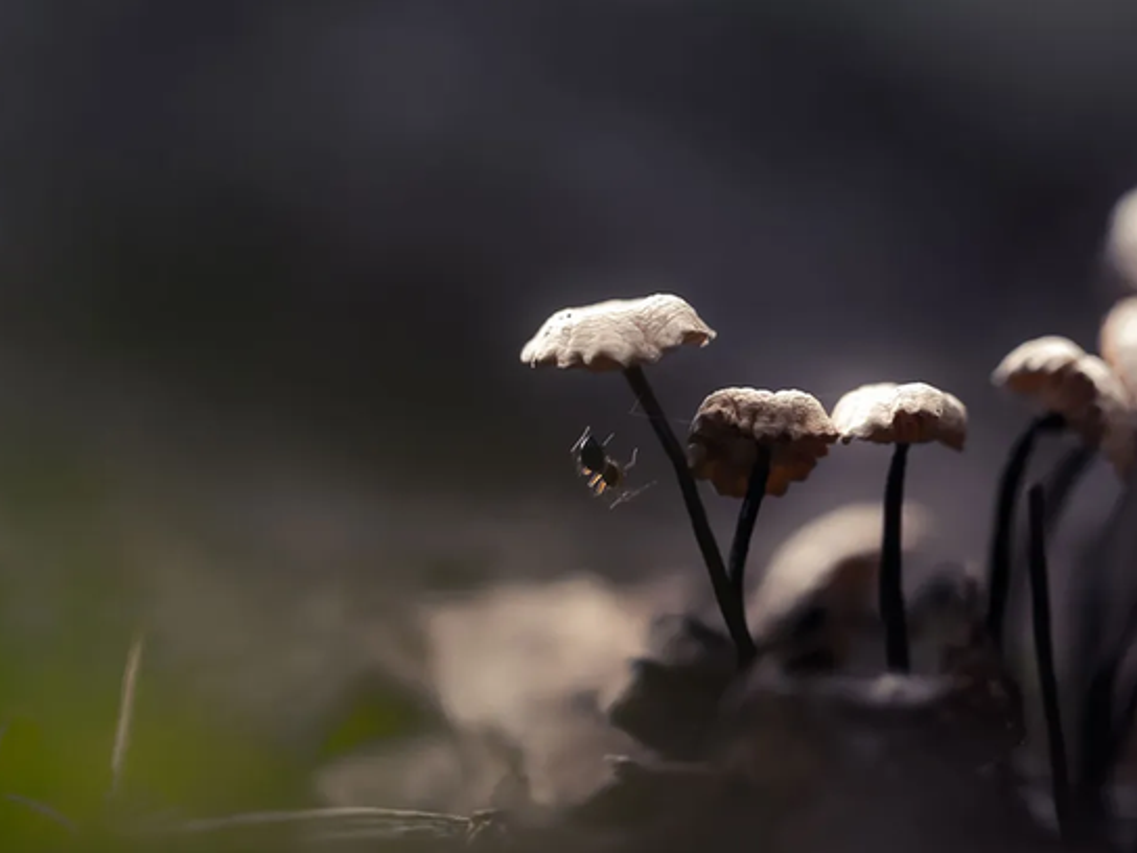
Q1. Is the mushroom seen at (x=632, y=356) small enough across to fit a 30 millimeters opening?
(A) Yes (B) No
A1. A

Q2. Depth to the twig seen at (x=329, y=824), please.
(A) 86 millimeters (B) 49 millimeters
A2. A

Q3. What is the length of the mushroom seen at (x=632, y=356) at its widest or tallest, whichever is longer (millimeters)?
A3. 27 millimeters

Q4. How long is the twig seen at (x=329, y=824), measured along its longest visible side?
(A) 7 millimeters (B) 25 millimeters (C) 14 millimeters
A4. B

